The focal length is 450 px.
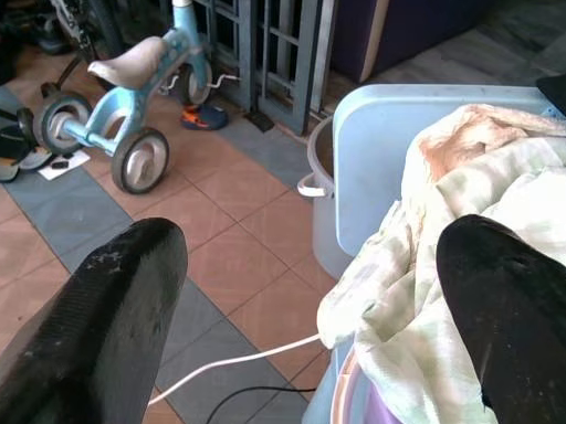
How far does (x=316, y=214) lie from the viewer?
0.93 meters

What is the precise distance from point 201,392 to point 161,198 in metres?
0.49

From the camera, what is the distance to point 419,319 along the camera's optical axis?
0.25 m

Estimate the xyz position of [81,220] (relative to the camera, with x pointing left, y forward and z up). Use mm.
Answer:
(482, 1059, -19)

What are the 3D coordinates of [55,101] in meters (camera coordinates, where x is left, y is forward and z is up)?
(0.568, 1.109, 0.279)

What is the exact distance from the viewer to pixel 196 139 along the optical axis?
1.26 meters

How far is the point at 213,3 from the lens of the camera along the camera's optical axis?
1234 mm

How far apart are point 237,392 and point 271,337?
127 millimetres

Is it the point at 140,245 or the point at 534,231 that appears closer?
the point at 140,245

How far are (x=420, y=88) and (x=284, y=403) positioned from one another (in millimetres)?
654

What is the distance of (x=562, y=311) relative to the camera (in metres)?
0.06

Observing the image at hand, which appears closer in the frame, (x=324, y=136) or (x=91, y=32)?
(x=324, y=136)

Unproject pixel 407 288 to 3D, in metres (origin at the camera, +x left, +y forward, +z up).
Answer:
(-0.079, 0.280, -0.049)

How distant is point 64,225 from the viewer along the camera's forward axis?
1.04 meters

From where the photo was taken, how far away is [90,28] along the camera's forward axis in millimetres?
1247

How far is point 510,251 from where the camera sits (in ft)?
0.26

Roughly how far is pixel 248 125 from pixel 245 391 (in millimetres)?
766

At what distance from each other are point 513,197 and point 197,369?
712 millimetres

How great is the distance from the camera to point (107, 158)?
47.13 inches

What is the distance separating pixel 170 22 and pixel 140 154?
0.58 m

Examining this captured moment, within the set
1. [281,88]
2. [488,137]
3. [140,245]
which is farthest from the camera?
[281,88]

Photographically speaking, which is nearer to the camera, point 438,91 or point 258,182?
point 438,91

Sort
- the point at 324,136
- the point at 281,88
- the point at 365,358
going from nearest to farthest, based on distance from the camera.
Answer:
the point at 365,358, the point at 324,136, the point at 281,88
